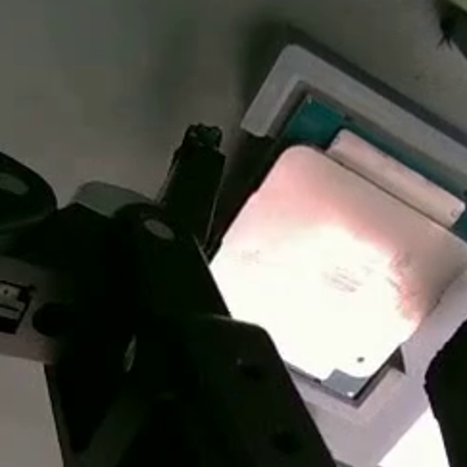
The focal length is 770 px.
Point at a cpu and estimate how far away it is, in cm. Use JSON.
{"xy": [339, 264], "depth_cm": 14.9}
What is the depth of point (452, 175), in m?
0.143
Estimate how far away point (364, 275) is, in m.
0.150
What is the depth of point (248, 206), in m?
0.143
